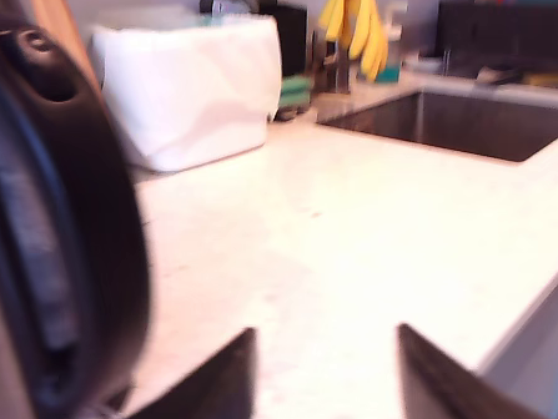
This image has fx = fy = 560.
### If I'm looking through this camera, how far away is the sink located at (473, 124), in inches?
~49.3in

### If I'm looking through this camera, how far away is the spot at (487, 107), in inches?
~47.9in

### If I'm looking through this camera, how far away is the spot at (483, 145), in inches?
~49.0in

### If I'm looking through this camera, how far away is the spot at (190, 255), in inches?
~21.1in

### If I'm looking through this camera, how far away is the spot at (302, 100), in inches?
~39.5in

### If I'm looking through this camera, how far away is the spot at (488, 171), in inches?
~28.2in

